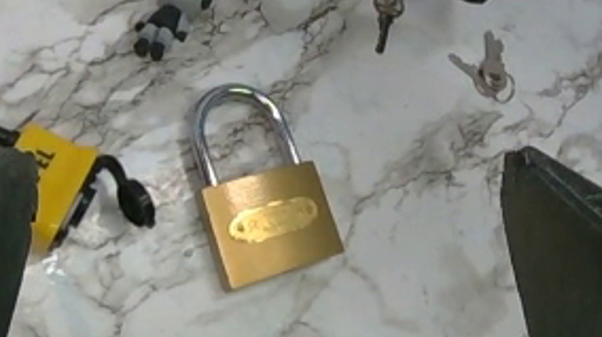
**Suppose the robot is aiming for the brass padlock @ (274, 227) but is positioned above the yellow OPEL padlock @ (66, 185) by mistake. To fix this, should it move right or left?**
right

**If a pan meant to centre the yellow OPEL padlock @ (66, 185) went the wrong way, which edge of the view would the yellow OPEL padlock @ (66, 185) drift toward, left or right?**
left

